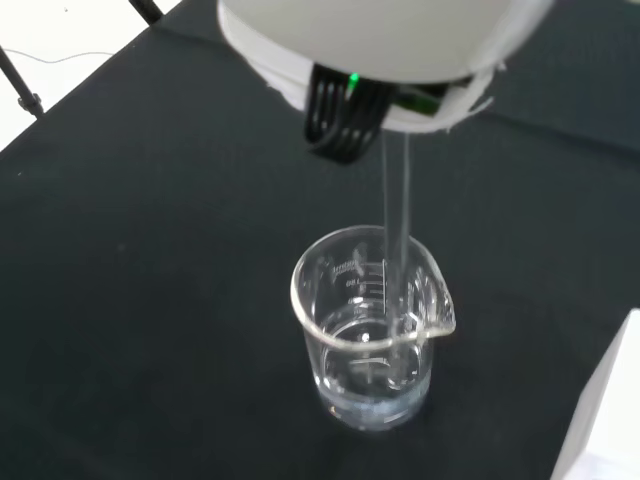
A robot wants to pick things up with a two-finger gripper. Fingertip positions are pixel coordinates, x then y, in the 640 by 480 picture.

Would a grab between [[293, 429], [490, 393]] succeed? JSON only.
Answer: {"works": false, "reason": "slips"}

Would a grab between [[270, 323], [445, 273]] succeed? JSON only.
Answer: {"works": true}

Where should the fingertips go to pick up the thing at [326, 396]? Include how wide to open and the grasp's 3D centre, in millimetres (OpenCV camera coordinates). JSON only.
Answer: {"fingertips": [[278, 321], [467, 314]], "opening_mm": 90, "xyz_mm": [23, 37, 291]}

